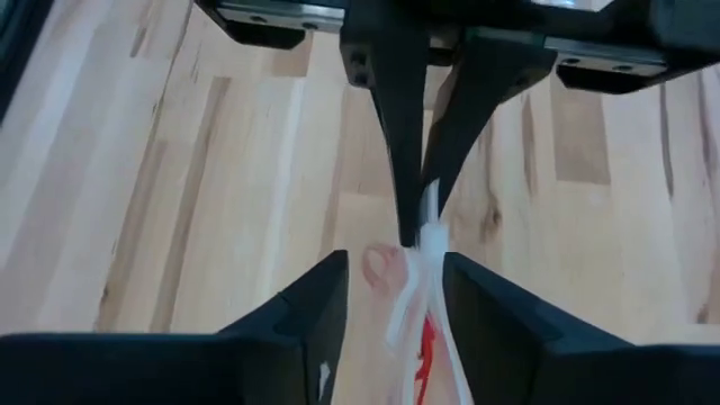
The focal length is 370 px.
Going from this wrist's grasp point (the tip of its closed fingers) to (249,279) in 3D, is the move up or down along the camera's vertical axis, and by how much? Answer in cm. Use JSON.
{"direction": "down", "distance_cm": 3.8}

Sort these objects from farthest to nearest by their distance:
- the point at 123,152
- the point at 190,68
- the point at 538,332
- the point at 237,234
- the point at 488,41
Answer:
the point at 190,68
the point at 123,152
the point at 237,234
the point at 488,41
the point at 538,332

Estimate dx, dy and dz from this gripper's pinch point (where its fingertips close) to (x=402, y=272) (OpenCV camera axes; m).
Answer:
(0.020, 0.032, 0.169)

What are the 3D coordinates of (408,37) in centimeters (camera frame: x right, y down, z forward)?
(1.5, -5.6, 12.0)

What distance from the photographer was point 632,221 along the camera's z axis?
284 mm

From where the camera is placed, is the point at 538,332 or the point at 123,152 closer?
the point at 538,332

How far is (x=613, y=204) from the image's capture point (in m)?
0.289

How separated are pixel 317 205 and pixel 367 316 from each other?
96 mm

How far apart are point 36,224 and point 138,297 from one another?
116mm

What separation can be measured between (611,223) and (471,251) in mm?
113

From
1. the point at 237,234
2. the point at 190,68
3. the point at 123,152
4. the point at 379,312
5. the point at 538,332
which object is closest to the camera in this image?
the point at 538,332

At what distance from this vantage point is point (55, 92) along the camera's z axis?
1.118 feet

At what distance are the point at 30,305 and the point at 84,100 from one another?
185mm

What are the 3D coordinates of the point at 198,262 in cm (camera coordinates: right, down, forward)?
(-13.1, 4.5, 28.8)

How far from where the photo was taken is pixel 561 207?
28.9cm

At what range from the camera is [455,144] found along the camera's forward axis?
0.438ft

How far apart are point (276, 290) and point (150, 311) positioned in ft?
0.323

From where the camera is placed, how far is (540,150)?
1.000 ft

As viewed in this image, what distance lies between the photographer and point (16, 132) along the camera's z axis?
329mm

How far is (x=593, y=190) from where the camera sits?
0.293 meters

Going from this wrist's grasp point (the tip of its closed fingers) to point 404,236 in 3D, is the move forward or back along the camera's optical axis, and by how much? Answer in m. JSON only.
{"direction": "forward", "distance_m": 0.033}

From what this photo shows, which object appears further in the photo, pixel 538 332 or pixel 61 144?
pixel 61 144

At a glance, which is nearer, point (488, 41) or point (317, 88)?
point (488, 41)

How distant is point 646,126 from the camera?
307mm

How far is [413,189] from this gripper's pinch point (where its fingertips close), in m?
0.038

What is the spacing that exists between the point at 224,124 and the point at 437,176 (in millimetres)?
249

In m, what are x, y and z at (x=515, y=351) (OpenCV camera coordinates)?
(0.027, 0.026, 0.064)
